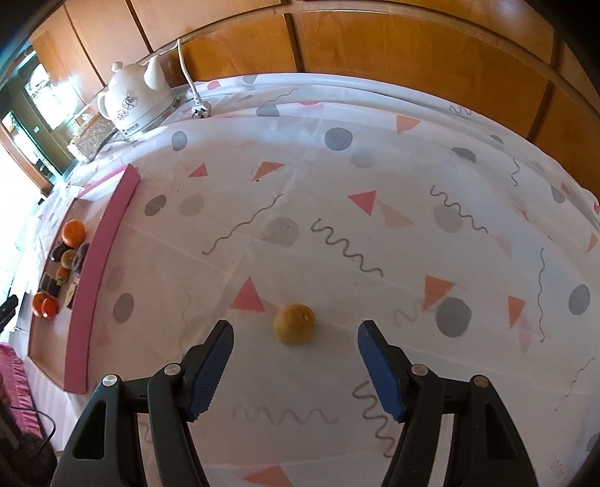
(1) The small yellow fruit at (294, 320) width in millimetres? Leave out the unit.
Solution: 24
